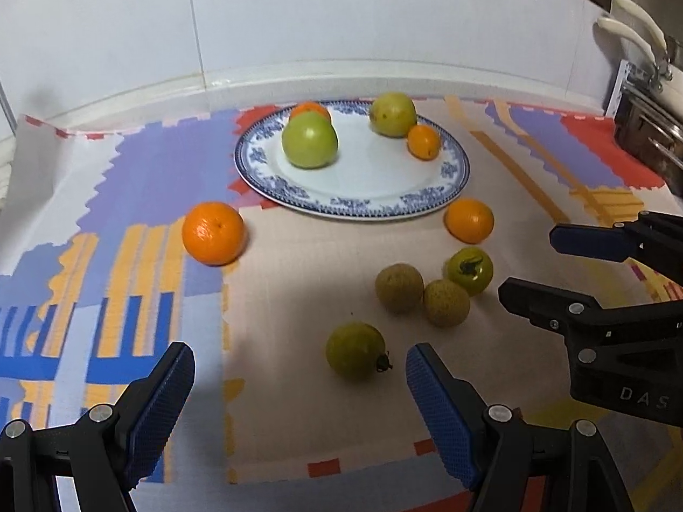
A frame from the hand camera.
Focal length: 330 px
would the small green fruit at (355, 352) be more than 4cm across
no
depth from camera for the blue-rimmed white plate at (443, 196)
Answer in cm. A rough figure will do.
23cm
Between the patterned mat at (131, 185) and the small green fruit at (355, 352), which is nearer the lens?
the small green fruit
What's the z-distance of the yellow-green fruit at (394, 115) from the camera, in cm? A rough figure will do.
29cm
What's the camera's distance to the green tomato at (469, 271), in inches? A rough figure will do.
7in
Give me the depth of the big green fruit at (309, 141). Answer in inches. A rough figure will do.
10in
